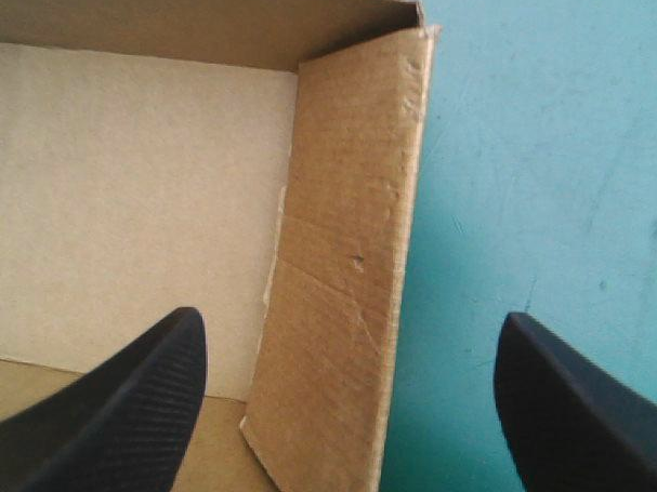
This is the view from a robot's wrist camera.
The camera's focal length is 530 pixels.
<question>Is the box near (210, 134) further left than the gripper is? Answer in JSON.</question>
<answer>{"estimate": true}</answer>
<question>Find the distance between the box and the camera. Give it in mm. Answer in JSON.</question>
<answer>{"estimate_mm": 285}</answer>
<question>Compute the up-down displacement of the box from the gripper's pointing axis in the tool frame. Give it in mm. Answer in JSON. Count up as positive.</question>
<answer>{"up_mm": 9}</answer>
